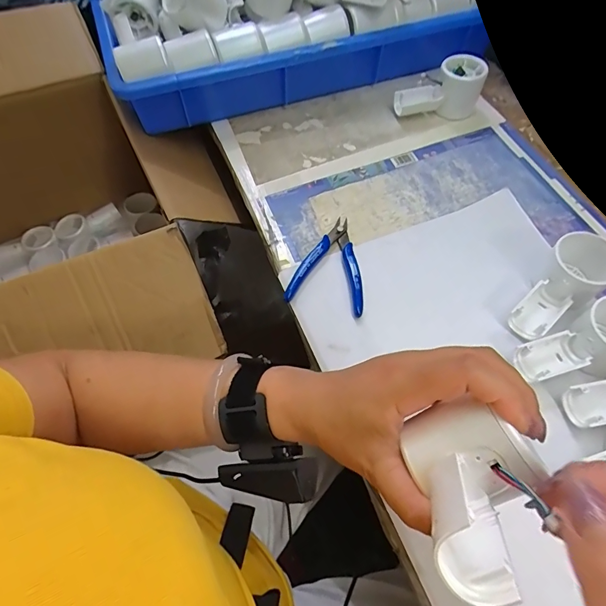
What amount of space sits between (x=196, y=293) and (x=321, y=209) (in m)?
0.175

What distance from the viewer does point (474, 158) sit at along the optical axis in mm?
507

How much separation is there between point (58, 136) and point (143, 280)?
18.17 inches

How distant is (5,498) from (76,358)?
0.517 ft

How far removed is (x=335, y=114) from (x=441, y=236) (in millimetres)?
247

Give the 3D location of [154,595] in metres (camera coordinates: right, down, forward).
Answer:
(-0.071, 0.139, 0.188)

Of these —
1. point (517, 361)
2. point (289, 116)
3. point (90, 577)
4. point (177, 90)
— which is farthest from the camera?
point (289, 116)

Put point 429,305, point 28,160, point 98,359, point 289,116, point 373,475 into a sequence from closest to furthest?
point 373,475
point 98,359
point 429,305
point 289,116
point 28,160

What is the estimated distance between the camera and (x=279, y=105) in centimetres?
56.2

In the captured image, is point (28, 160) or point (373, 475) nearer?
point (373, 475)

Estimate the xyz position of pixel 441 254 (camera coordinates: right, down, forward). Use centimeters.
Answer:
(15.2, -5.3, 43.6)

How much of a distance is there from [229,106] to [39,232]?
1.482ft

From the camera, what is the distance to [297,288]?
41.3 cm

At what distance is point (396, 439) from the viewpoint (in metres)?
0.223

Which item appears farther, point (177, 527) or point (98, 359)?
point (98, 359)

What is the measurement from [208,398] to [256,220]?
24.4cm

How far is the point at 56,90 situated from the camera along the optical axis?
576 millimetres

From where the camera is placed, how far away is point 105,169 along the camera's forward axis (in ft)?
2.782

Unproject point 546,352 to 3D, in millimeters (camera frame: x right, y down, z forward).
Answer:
(229, 47, 372)

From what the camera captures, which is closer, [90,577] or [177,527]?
[90,577]

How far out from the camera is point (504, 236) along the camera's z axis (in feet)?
1.431

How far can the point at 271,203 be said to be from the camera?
1.566ft

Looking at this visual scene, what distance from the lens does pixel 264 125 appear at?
1.780 feet
